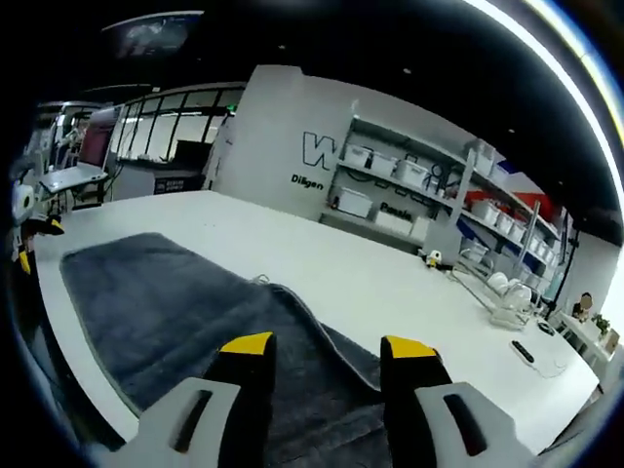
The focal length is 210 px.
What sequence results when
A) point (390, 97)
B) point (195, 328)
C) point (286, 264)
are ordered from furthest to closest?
point (390, 97) → point (286, 264) → point (195, 328)

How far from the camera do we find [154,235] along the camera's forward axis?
1.335ft

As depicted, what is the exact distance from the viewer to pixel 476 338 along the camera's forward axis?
1.309 feet

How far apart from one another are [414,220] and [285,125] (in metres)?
2.175

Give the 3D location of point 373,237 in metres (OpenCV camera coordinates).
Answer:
(0.663, -0.078, 2.709)

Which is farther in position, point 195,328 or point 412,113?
point 412,113

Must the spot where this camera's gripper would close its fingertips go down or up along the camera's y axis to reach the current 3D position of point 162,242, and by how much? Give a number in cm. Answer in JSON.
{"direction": "up", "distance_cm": 5.8}

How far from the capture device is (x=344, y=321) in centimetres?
37.3

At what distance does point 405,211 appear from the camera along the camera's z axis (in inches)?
106.96

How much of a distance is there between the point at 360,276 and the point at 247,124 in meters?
2.888

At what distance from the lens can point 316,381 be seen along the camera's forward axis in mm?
215

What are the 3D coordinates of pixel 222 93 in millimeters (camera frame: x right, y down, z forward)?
(-2013, -2984, 2926)

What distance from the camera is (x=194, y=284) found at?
1.031ft

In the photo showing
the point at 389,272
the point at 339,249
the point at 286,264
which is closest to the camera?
the point at 286,264

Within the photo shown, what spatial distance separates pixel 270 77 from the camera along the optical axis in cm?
226.1

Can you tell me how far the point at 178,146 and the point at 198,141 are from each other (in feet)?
1.907

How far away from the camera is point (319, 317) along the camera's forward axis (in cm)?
36.5

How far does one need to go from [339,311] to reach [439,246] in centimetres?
192.6

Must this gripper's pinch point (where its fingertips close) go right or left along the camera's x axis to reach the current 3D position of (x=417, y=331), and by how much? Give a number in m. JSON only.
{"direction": "right", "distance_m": 0.195}

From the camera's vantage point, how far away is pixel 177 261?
356 millimetres

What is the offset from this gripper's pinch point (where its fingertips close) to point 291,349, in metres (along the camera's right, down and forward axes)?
(-0.057, 0.093, 0.131)

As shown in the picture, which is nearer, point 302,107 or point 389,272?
point 389,272

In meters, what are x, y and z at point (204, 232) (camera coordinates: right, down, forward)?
(-0.364, -0.033, 0.553)

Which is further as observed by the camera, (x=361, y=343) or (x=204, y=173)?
(x=204, y=173)

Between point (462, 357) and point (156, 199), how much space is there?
1.200 metres

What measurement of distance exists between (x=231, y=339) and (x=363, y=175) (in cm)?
272.3

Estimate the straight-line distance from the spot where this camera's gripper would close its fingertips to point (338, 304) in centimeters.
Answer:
31.0
